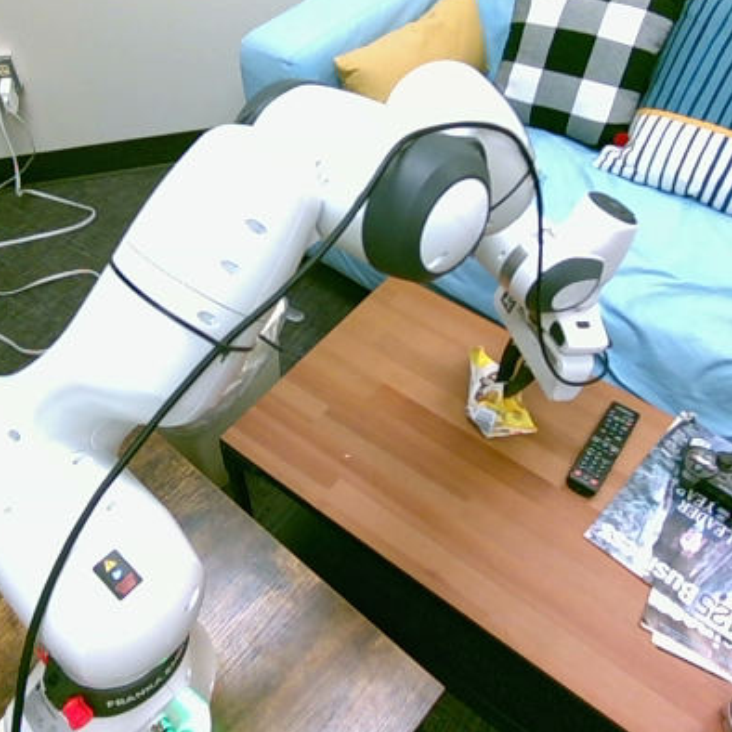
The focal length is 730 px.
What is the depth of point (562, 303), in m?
0.84
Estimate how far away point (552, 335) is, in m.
0.92
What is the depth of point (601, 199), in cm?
84.8
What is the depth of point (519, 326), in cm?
102.1
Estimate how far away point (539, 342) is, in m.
0.98
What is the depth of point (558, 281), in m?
0.81
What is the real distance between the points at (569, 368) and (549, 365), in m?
0.04
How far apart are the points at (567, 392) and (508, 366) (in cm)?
13.6
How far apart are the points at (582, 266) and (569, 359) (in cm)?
14.8
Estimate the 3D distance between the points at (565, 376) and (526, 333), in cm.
10.1
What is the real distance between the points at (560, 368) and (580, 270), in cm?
15.9
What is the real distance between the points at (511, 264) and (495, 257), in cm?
2.5
